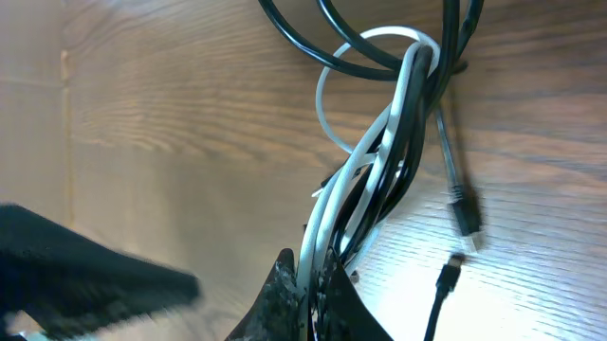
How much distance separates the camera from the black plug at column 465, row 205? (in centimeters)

19.7

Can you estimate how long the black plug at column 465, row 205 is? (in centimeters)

4.3

